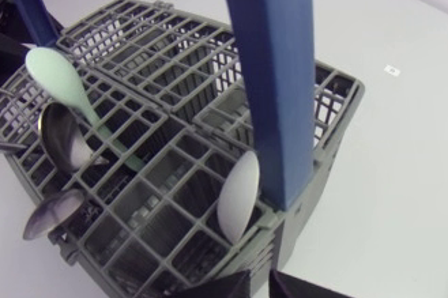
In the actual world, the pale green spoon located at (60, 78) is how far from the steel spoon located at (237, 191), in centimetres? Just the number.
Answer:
9.7
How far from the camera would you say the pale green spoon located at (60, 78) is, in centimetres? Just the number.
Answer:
10.8
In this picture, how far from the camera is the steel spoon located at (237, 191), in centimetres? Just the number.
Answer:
9.5
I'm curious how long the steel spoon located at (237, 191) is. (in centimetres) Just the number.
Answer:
2.8
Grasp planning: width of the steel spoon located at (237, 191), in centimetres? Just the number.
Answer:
1.2
